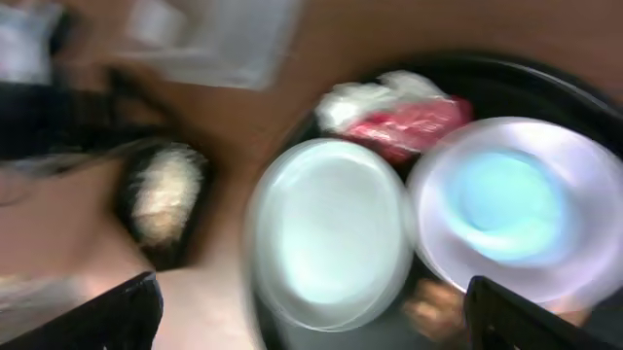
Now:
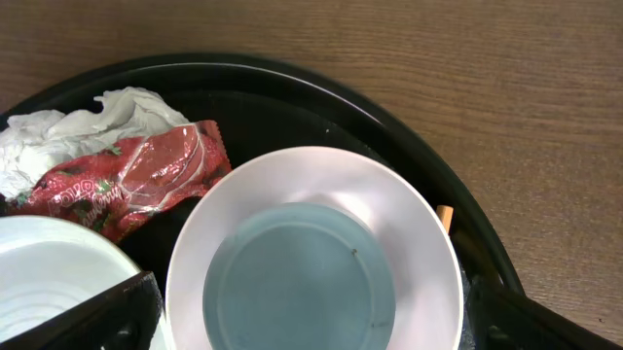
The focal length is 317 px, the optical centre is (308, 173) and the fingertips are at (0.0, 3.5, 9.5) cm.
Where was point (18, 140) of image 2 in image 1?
[345, 99]
